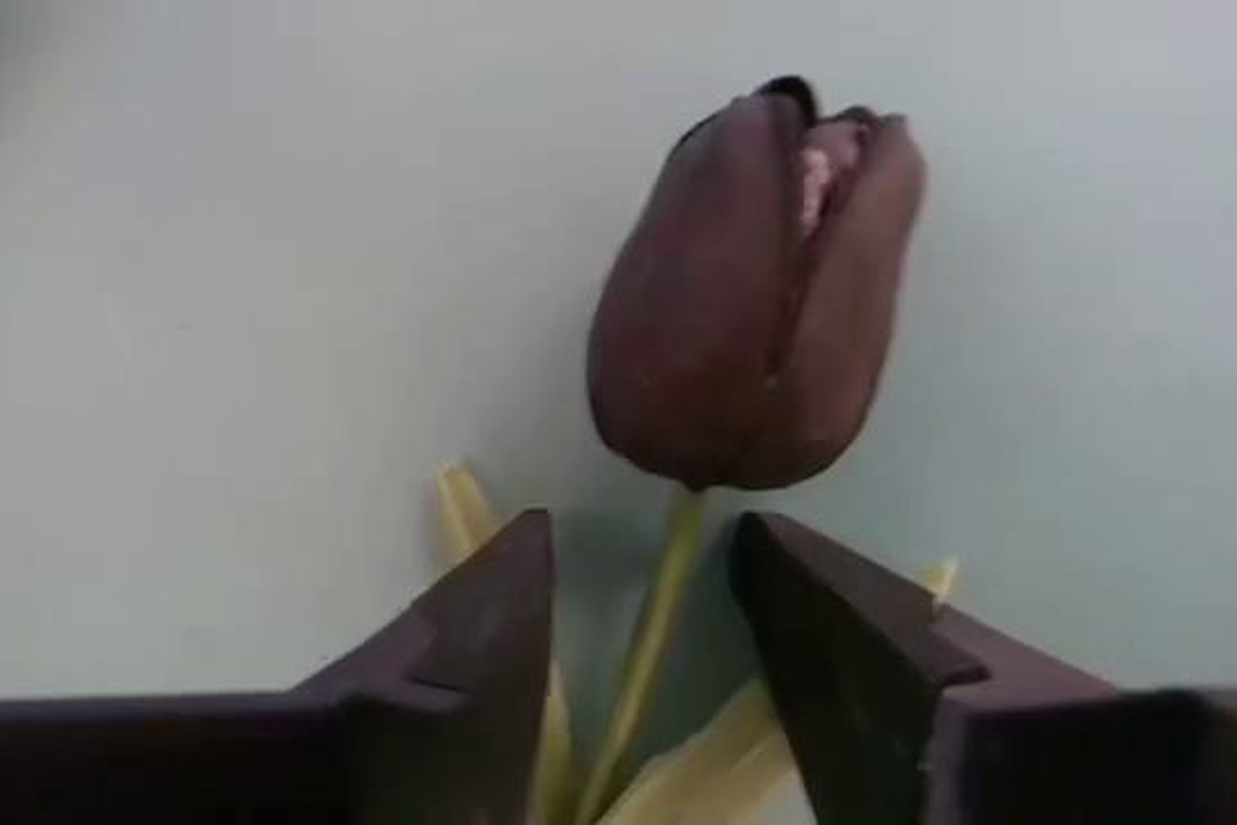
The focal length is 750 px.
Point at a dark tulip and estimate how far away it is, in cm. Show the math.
Pixel: (745, 317)
Edge pixels: (686, 485), (820, 117)
Span in the image = √((820 - 686)² + (485 - 117)²) = 392 px
Real span ≈ 4.1 cm
Depth = focal length · real span / span in the image = 750 · 4.1 / 392 = 7.8 cm
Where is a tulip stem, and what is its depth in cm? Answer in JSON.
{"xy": [658, 617], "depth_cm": 9.5}
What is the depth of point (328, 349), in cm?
10.5
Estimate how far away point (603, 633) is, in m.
0.098
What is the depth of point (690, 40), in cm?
9.2
